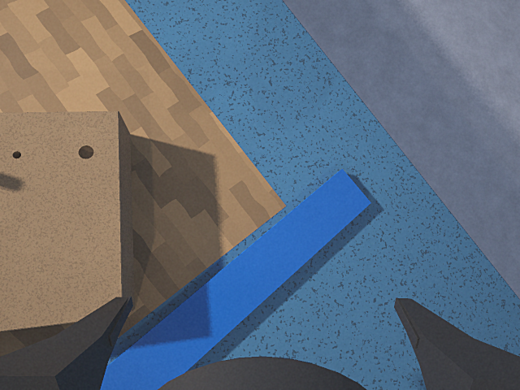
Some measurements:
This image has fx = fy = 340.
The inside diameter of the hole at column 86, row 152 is 0.3 in.
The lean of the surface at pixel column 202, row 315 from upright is 90°.
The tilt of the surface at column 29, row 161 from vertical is 90°.
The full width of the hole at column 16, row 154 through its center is 0.2 in.
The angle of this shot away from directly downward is 16°.
